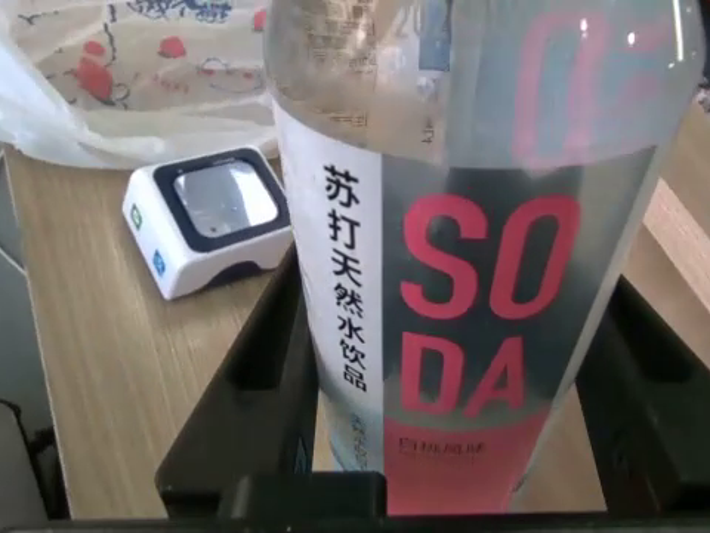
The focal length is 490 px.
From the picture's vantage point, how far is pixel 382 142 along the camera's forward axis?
57 millimetres

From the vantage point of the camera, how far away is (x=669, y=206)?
293mm

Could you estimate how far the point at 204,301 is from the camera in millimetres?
413

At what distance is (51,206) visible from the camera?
1.326 ft

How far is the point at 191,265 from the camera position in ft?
1.207

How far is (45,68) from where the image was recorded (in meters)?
0.468

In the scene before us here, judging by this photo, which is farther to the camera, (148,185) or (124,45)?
(124,45)

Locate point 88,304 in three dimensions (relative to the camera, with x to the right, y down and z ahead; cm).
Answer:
(-19.7, 2.8, 37.5)

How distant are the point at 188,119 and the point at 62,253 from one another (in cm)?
19.5

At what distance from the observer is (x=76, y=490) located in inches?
12.27

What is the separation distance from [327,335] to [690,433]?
0.057 metres

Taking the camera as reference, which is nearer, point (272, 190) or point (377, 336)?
point (377, 336)

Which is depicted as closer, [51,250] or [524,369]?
[524,369]

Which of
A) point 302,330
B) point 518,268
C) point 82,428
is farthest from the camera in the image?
point 82,428

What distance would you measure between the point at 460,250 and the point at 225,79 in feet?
1.875

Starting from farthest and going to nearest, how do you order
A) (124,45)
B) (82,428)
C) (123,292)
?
(124,45)
(123,292)
(82,428)

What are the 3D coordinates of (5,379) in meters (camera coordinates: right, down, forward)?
(-0.655, 0.213, 0.964)

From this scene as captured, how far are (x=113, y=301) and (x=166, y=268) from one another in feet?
0.161

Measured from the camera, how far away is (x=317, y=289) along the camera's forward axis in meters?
0.079

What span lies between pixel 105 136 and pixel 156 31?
0.615 feet

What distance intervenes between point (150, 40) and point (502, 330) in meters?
0.570

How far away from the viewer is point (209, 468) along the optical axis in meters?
0.068

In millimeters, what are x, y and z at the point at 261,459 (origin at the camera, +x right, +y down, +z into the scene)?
(-13, 27, 69)
